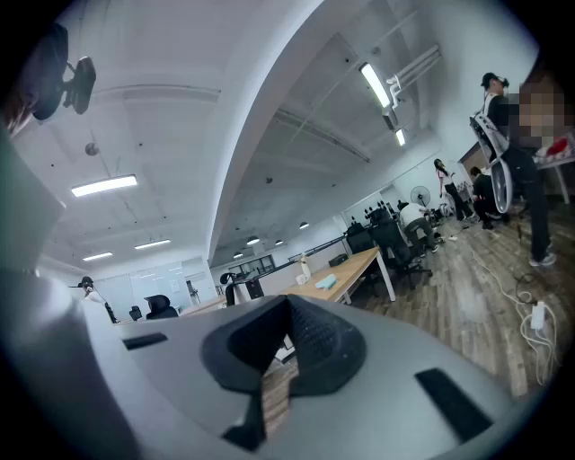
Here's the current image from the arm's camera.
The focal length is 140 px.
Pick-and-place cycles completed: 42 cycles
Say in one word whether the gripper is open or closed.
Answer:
Open
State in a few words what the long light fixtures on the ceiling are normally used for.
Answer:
Lighting up the room
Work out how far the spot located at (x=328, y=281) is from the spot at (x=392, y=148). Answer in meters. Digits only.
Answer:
5.68
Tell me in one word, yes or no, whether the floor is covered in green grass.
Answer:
No
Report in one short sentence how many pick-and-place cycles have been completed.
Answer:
42 cycles have been completed.
